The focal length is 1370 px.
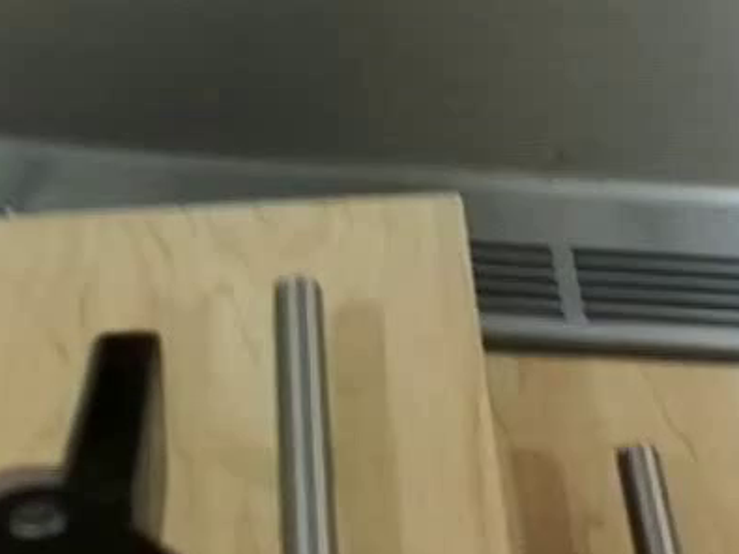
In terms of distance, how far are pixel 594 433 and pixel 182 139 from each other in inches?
6.47

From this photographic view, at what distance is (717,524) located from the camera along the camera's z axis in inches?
16.46

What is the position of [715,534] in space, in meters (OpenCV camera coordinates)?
(0.102, 0.076, 0.415)

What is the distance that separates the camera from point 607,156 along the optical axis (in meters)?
0.478

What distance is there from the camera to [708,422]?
1.446 feet

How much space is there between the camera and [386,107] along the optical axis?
1.506 ft

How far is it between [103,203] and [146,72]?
45 millimetres

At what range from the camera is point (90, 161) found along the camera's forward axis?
451mm

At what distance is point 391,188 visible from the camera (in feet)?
1.528

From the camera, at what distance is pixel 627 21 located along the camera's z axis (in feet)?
1.493

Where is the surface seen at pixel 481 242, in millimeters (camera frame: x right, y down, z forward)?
(37, -12, 461)

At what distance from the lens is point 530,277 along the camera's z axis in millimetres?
457

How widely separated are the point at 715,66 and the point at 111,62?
0.201 m

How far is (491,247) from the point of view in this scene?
0.461 m

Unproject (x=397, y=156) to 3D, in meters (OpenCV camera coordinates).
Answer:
(0.009, -0.041, 0.469)
